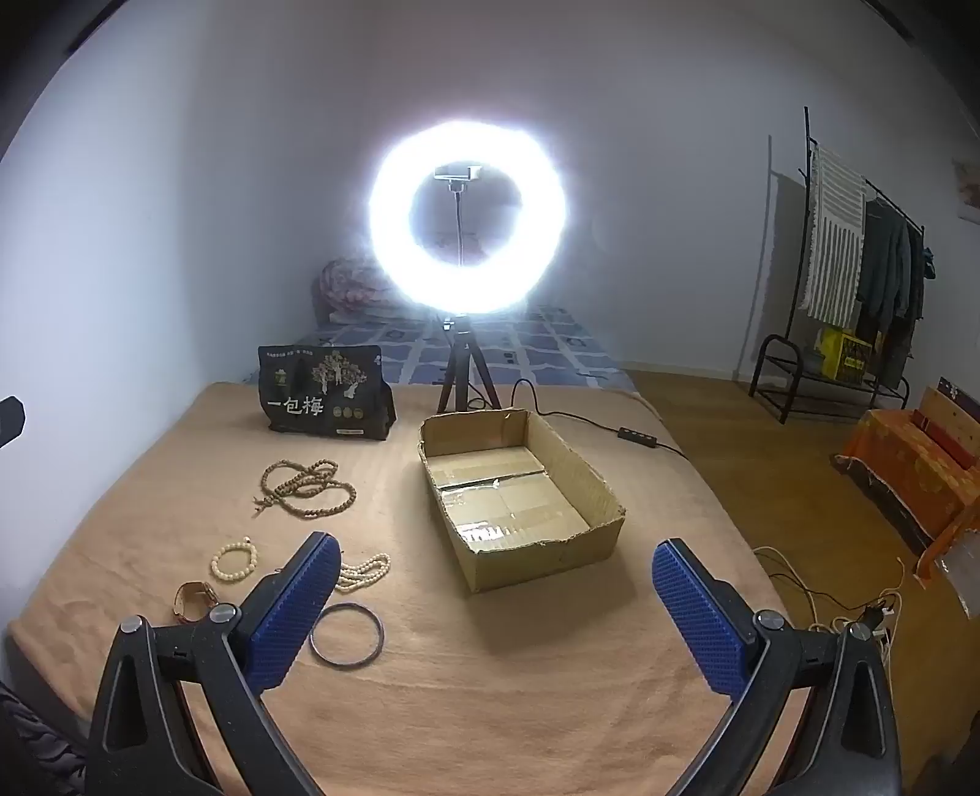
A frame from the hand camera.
The box at (525, 509) measures 183mm across.
Between the tan blanket at (563, 684) and the dark snack bag at (324, 390), the one that comes first in depth is the tan blanket.
The box at (525, 509) appears at a camera distance of 449mm.
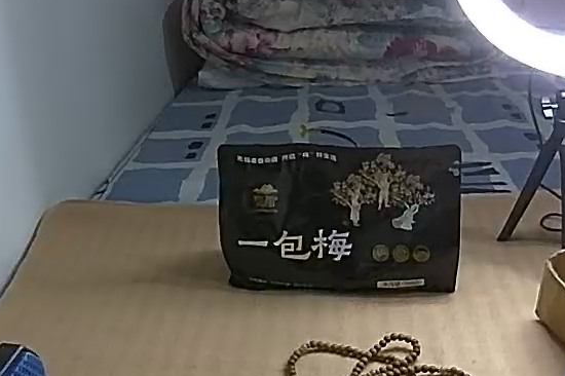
The black snack bag at (309, 215) measures 144mm across.
The black snack bag at (309, 215) appears at a camera distance of 618mm.
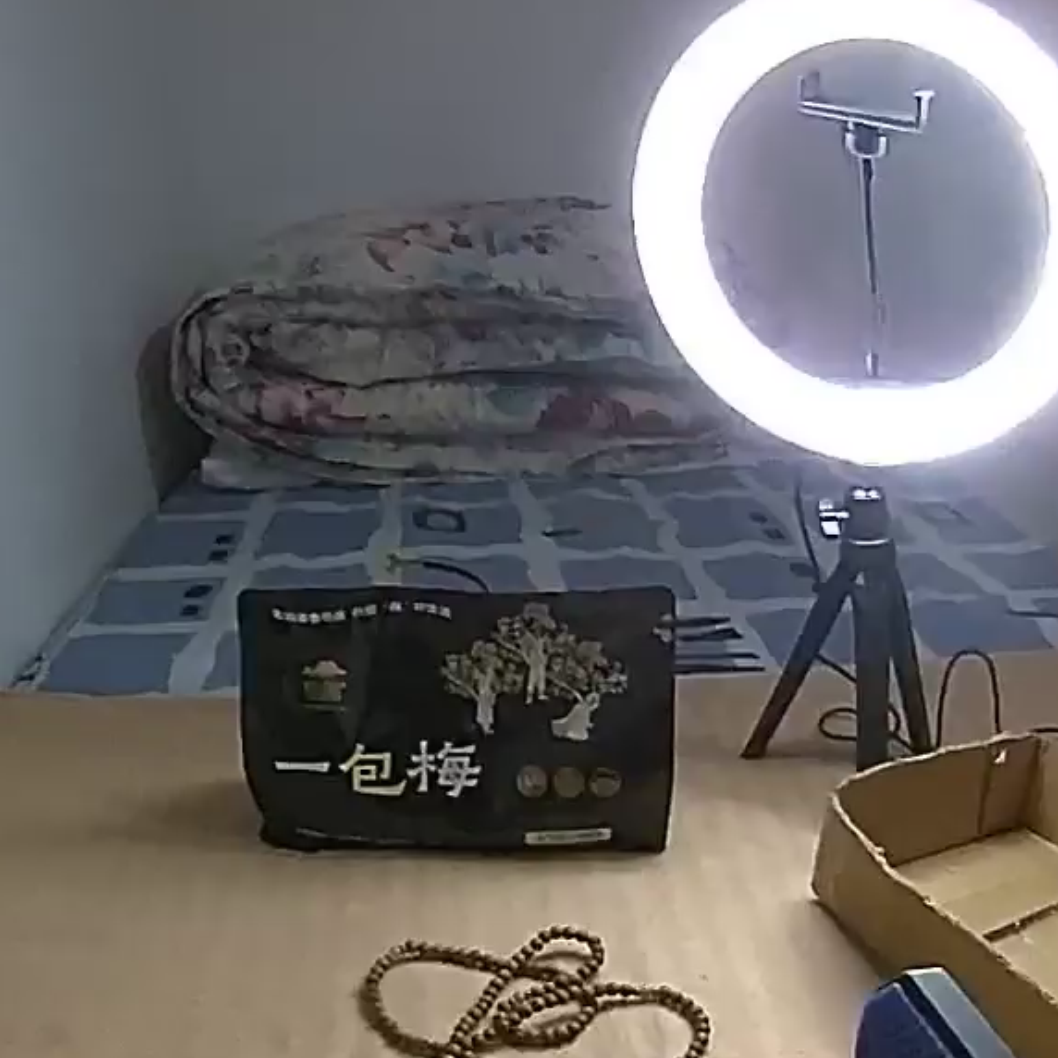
The black snack bag at (400, 711) appears at a camera distance of 618mm.
